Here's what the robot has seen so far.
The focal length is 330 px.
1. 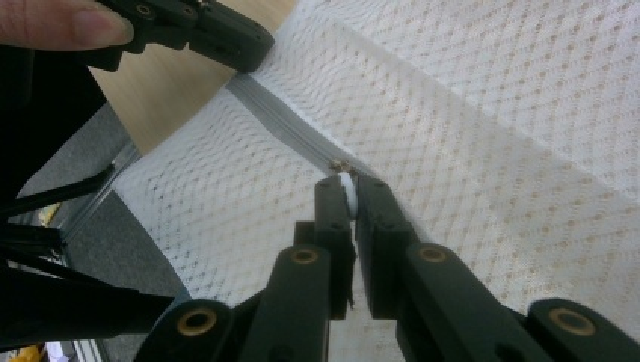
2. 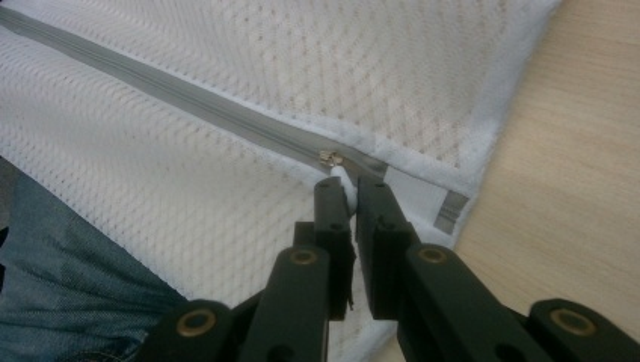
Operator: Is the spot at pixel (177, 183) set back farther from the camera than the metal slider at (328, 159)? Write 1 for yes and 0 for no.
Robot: 1
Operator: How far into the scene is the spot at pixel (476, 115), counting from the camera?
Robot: Approximately 12.1 centimeters.
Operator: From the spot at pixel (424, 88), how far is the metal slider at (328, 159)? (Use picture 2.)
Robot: Approximately 5.3 centimeters.
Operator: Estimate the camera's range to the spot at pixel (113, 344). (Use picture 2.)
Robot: Approximately 25.5 centimeters.
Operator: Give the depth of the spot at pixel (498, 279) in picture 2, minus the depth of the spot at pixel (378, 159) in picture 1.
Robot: -2.7 centimeters.
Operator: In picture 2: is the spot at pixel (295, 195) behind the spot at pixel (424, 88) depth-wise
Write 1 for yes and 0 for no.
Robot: 1
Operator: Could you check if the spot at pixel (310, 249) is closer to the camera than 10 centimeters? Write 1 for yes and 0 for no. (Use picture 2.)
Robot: 1
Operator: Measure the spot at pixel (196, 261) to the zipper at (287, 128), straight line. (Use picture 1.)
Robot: Approximately 8.1 centimeters.
